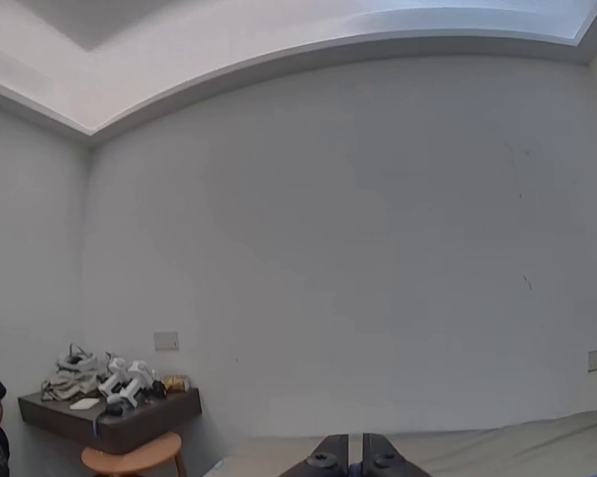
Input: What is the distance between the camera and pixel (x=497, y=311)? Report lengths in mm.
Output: ~1145 millimeters
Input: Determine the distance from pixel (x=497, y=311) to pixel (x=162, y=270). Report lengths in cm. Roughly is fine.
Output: ~168 centimeters
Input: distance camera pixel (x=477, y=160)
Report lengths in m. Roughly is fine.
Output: ~1.29 meters
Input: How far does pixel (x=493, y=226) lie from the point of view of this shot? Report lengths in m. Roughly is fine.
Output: ~1.22 meters
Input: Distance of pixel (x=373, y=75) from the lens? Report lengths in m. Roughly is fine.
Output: ~1.52 meters
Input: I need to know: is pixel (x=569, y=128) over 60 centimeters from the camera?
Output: Yes
